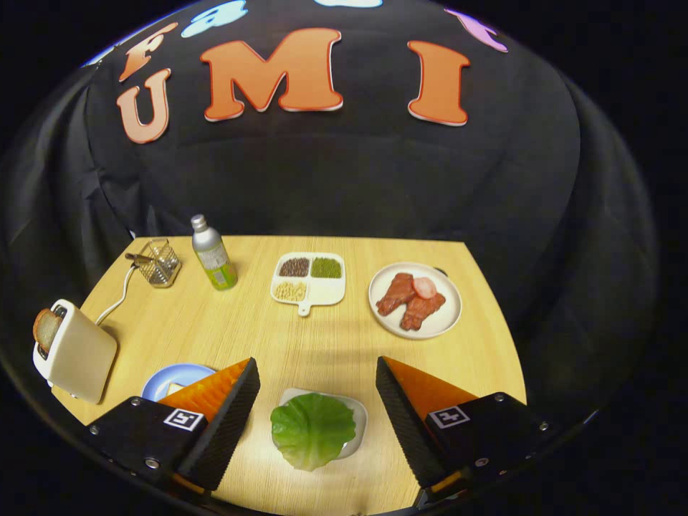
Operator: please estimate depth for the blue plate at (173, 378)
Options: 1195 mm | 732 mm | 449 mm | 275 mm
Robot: 275 mm
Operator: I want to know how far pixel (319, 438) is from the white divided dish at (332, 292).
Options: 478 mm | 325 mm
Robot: 325 mm
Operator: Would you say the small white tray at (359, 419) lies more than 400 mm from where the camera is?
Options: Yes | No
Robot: No
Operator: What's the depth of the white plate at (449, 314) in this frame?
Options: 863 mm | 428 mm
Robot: 428 mm
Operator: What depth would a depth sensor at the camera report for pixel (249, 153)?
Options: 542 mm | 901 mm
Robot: 542 mm
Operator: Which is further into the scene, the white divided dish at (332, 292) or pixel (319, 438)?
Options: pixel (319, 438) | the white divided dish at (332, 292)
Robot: the white divided dish at (332, 292)
